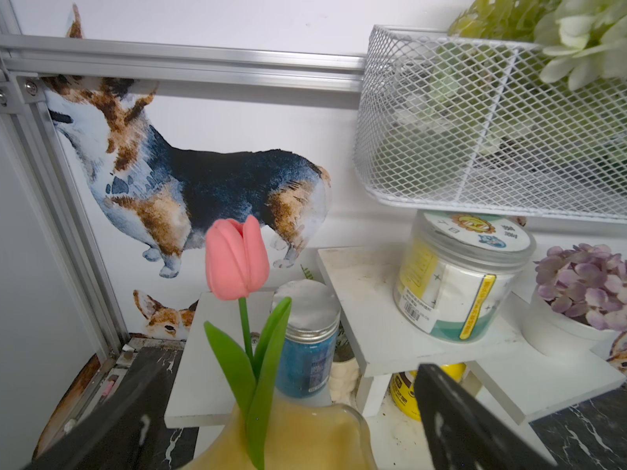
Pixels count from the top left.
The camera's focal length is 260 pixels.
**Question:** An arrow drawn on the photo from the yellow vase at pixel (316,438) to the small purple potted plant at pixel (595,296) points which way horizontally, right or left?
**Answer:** right

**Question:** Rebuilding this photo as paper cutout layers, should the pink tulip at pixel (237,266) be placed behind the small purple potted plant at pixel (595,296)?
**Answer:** no

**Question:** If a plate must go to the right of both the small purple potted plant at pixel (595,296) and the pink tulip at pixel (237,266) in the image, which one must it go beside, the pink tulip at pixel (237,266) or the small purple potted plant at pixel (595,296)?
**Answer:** the small purple potted plant

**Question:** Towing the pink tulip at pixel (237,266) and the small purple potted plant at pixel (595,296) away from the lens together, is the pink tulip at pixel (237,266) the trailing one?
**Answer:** yes

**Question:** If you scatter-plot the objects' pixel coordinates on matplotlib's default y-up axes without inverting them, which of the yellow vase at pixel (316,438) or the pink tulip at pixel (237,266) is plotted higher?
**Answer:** the yellow vase

